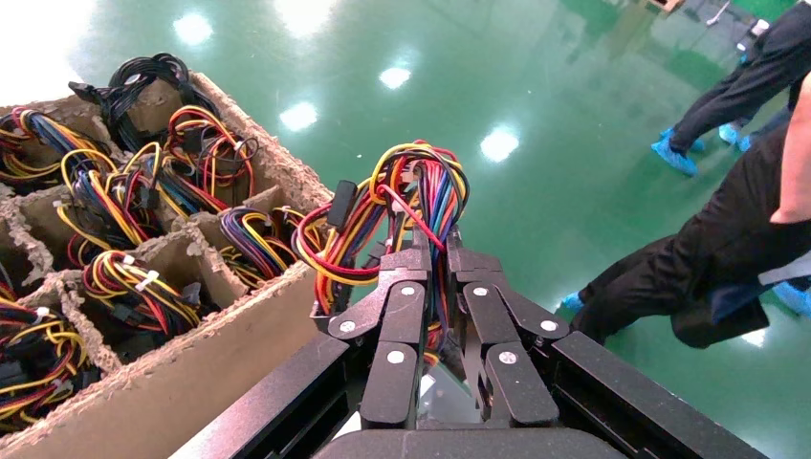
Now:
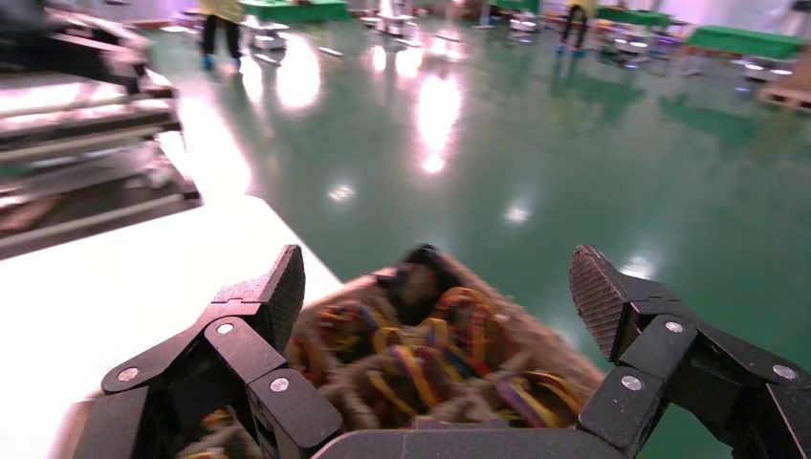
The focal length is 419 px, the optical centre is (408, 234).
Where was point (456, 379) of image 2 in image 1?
[179, 213]
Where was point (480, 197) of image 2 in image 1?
[345, 51]
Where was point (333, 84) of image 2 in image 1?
out of view
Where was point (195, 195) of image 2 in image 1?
out of view
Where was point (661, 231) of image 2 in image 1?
[516, 108]
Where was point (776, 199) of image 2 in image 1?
[616, 89]
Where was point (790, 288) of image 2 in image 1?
[604, 168]
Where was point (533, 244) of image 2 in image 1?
[394, 108]
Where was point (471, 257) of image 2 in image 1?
[327, 116]
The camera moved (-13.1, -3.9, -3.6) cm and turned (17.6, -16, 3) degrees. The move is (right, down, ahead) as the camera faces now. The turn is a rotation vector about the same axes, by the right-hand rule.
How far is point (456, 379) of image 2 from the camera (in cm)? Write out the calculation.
Same point in image 1: (179, 213)
Lens distortion: small
Corrected for the turn = (179, 213) rotated by (-17.6, 16, -3) degrees = (312, 349)
Disparity in x = 312 − 456 = -144 px
Pixels from centre = 312 − 408 = -96 px
Depth = (focal length × move right − pixels from centre × move ahead) ÷ disparity = (419 × (-13.1) − (-96) × (-3.6)) ÷ (-144) = (-5488.9 − 345.6) ÷ (-144) = -5834.5 ÷ (-144) = 40.5 cm
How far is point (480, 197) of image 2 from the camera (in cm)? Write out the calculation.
Same point in image 1: (345, 51)
Lens distortion: small
Corrected for the turn = (345, 51) rotated by (-17.6, 16, -3) degrees = (458, 191)
Disparity in x = 458 − 480 = -22 px
Pixels from centre = 458 − 408 = 50 px
Depth = (focal length × move right − pixels from centre × move ahead) ÷ disparity = (419 × (-13.1) − 50 × (-3.6)) ÷ (-22) = (-5488.9 − (-180)) ÷ (-22) = -5308.9 ÷ (-22) = 241.3 cm
